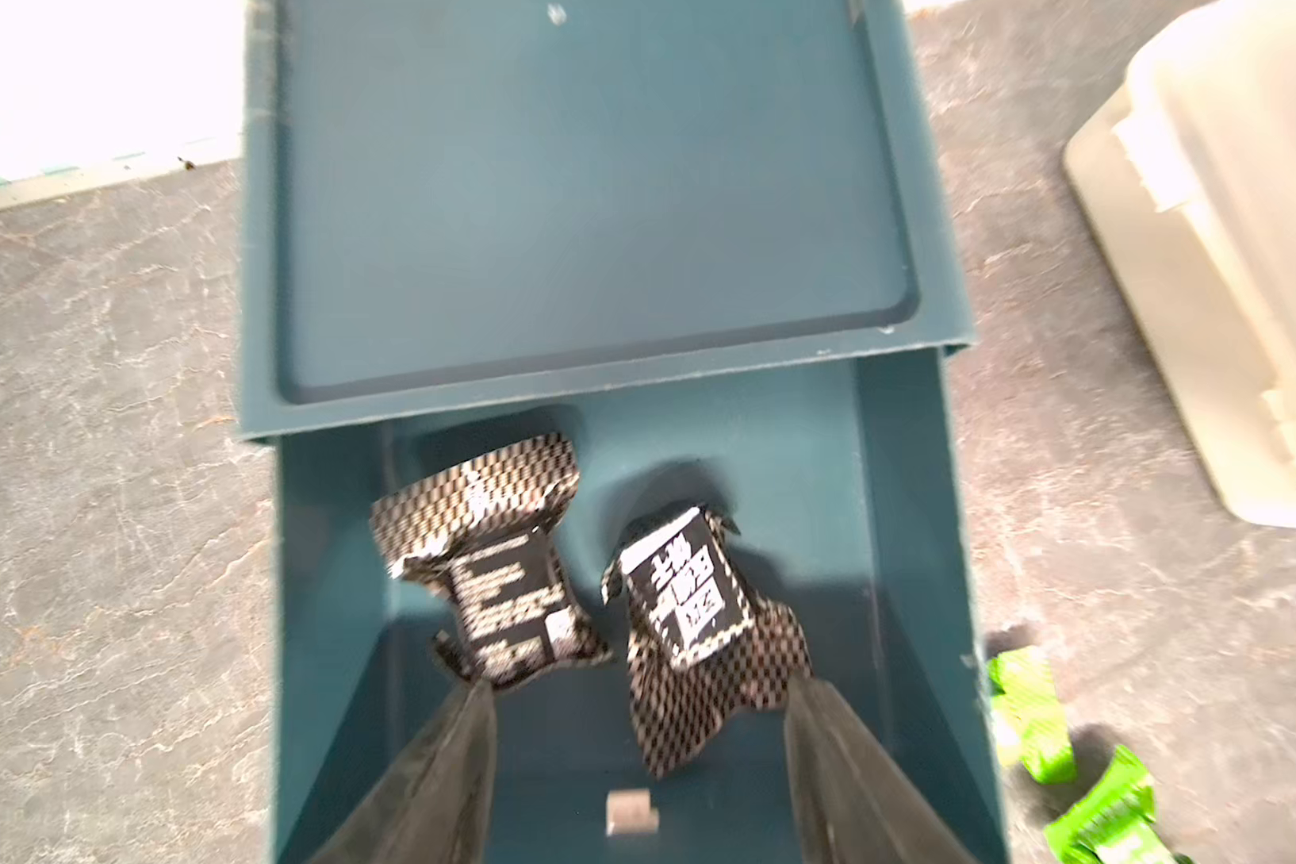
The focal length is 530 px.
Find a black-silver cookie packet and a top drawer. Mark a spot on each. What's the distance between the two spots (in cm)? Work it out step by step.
Black-silver cookie packet: at (461, 531), depth: about 18.2 cm
Top drawer: at (593, 174), depth: about 14.3 cm
Difference across the image: about 10.9 cm
Depth difference = 18.2 - 14.3 = 3.9 cm
Distance = sqrt(difference across the image^2 + depth difference^2) = sqrt(10.9^2 + 3.9^2) = 11.6 cm
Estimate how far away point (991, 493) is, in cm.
33.7
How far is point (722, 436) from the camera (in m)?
0.198
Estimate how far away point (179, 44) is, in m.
0.358
